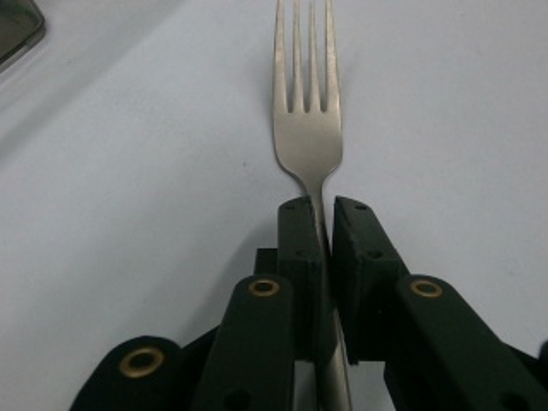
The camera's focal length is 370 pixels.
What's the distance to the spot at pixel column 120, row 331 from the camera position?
10 cm.
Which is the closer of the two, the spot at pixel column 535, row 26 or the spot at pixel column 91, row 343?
The spot at pixel column 91, row 343.
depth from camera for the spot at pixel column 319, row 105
13 cm.
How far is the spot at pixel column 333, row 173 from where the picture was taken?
12 cm.
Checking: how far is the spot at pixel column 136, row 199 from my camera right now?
12 cm.
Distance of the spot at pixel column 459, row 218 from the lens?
11 cm.
